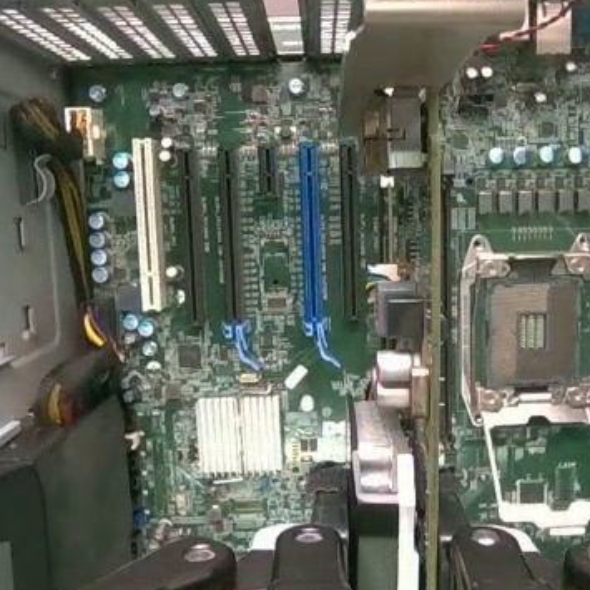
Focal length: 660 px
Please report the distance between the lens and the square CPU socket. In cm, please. 35 cm
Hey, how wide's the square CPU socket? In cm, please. 5 cm
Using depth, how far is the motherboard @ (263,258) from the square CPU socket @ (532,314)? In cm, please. 15 cm
